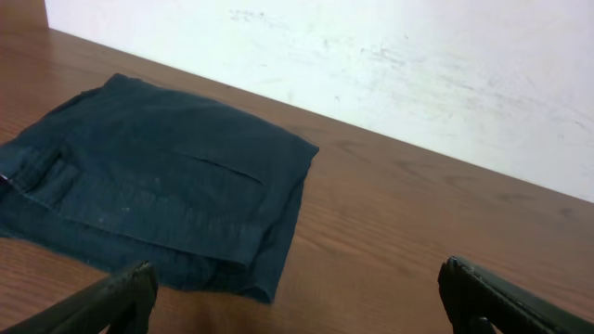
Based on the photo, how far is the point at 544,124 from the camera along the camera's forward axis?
55.3 centimetres

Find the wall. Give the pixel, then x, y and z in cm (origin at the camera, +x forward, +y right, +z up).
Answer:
(419, 64), at (52.3, 20.9, 18.0)

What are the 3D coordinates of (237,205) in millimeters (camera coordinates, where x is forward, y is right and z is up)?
(283, -58, -35)

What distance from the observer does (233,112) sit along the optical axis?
396mm

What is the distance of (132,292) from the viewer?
8.2 centimetres

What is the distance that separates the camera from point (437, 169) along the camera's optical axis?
0.545 metres

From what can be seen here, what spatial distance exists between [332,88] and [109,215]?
0.431m

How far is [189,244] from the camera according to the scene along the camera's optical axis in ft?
0.783

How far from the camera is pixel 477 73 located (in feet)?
1.705

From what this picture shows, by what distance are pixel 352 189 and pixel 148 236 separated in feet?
0.867

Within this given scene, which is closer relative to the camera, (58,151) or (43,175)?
(43,175)

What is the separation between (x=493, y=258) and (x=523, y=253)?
68mm

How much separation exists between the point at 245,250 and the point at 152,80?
1.316 ft

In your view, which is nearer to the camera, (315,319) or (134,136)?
(315,319)

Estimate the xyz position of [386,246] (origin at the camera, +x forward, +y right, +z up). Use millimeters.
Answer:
(345, 100, -90)

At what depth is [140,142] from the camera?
29.3 centimetres

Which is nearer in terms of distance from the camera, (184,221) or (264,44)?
(184,221)

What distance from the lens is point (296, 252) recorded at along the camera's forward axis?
0.301 m
